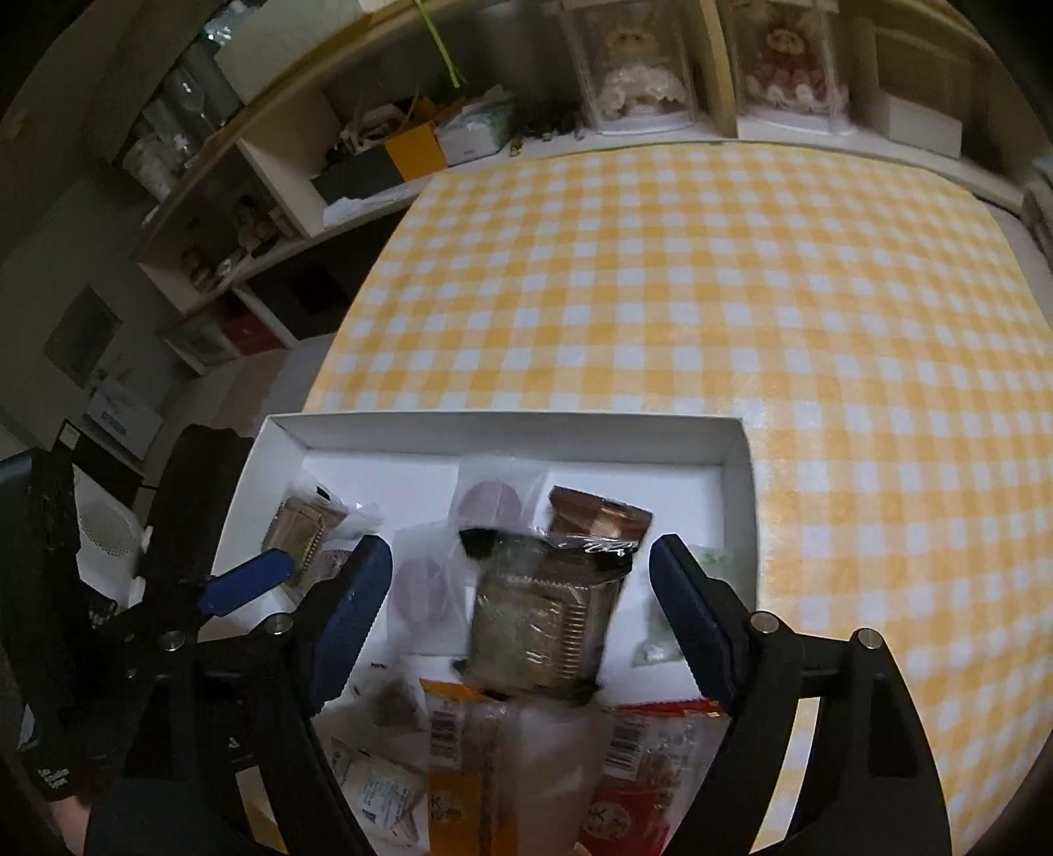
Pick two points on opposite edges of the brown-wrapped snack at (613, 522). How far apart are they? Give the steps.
Physical size ≈ 5.3 cm
Edges: (551, 510), (648, 529)
Apparent size = √((648 − 551)² + (529 − 510)²) = 99 px
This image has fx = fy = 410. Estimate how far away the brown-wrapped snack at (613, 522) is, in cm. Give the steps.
Depth = focal length × physical size ÷ apparent size = 410 × 5.3 ÷ 99 = 21.9 cm
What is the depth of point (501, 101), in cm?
50.2
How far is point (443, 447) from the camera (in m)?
0.253
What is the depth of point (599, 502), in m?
0.214
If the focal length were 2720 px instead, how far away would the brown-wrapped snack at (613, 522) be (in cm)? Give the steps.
Depth = focal length × physical size ÷ apparent size = 2720 × 5.3 ÷ 99 = 145.6 cm
